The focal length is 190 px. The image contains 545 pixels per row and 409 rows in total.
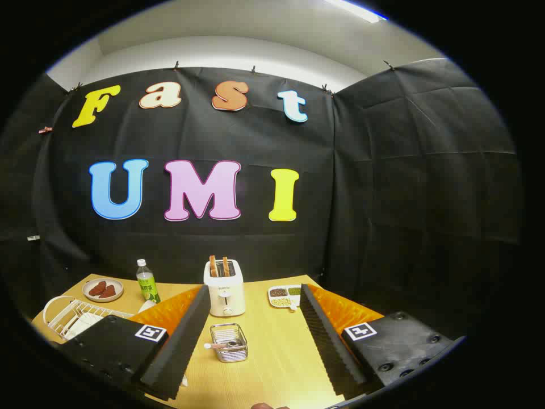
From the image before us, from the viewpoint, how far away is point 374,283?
80.7 centimetres

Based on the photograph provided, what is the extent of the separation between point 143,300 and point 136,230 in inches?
13.93

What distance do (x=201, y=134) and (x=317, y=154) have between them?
65.1cm

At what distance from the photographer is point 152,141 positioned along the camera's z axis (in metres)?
0.68

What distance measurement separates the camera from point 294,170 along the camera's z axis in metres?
0.97

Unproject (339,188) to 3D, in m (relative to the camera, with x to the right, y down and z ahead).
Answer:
(0.400, -0.113, 1.061)

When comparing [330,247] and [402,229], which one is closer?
[402,229]

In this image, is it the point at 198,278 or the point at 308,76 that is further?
the point at 308,76

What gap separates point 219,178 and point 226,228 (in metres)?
0.26

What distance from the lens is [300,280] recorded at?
78.5 centimetres

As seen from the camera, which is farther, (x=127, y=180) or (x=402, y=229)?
(x=402, y=229)

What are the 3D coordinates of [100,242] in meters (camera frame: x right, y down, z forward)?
(-0.801, 0.193, 0.569)

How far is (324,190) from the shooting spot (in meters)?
1.06

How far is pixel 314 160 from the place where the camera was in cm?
103.0

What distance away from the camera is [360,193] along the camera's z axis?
38.13 inches

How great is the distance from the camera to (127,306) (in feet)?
1.31

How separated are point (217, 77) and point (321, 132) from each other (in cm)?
74.0

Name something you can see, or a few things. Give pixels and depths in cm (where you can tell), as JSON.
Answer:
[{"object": "small wire basket", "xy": [229, 342]}, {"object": "cream toaster", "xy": [224, 288], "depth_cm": 46.0}, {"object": "white wire rack", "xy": [66, 316]}, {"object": "pale wooden table", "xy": [277, 363]}]
